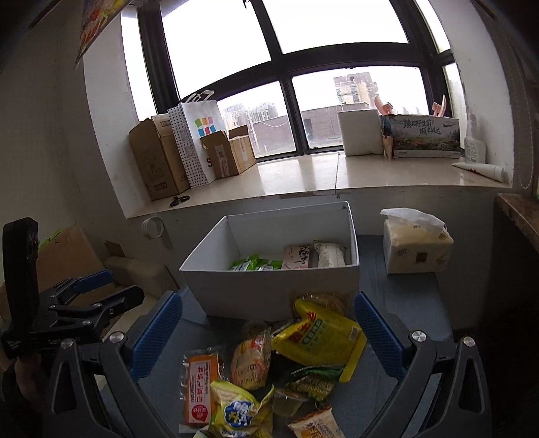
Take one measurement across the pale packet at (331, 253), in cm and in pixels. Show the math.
Real size ≈ 5.3 cm
Opposite edges: (317, 254), (344, 253)
Size in pixels = √((344 − 317)² + (254 − 253)²) = 27 px
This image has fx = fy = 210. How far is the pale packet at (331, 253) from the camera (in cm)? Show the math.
Depth = focal length × real size ÷ size in pixels = 210 × 5.3 ÷ 27 = 41.2 cm
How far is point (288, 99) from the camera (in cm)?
84.2
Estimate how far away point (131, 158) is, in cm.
84.1
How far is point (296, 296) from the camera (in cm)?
28.3
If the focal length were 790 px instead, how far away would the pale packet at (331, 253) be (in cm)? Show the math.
Depth = focal length × real size ÷ size in pixels = 790 × 5.3 ÷ 27 = 155.1 cm
